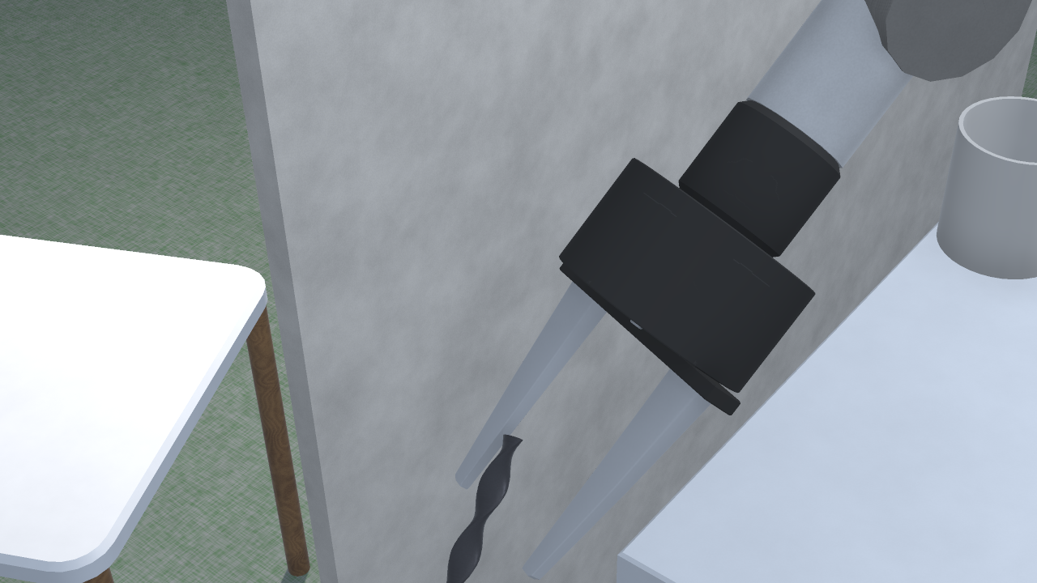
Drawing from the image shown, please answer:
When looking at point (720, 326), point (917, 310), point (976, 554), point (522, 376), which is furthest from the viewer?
point (917, 310)

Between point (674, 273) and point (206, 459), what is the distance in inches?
62.07

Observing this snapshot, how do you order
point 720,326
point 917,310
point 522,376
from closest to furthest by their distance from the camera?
point 720,326 → point 522,376 → point 917,310

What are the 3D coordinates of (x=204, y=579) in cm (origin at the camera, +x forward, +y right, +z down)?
(178.0, -39.5, 36.3)

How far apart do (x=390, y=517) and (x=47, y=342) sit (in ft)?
1.83

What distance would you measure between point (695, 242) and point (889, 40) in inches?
3.70

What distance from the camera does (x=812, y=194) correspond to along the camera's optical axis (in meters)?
0.49

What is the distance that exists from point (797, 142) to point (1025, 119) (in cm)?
59.2

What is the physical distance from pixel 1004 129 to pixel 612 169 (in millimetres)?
293

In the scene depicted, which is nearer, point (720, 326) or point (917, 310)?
point (720, 326)

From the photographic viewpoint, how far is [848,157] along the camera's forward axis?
493 millimetres

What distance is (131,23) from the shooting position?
297.7cm

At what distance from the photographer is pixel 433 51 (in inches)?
34.57

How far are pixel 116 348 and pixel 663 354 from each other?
1044 millimetres

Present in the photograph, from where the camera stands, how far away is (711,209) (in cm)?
48.5

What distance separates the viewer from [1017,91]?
192.7 cm

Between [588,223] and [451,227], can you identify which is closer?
[588,223]

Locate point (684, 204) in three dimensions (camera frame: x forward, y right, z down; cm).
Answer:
(46.8, 5.5, -2.9)

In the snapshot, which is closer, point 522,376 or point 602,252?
point 602,252

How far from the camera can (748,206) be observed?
1.577 feet

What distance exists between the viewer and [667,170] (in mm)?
1189

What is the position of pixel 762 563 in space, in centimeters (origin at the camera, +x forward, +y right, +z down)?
(78.8, 13.6, 15.2)

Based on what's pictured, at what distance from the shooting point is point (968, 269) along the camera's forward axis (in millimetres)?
995
